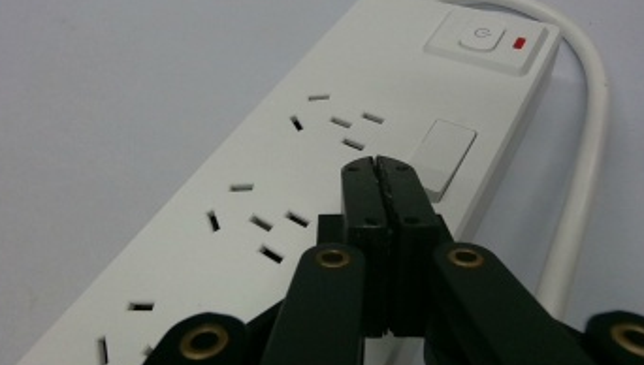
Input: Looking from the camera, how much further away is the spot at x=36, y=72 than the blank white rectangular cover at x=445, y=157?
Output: Around 0.119 meters, I think.
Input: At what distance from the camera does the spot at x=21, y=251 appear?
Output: The spot at x=21, y=251 sits about 0.167 meters away.
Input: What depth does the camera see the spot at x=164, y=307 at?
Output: I'd estimate 0.114 meters.
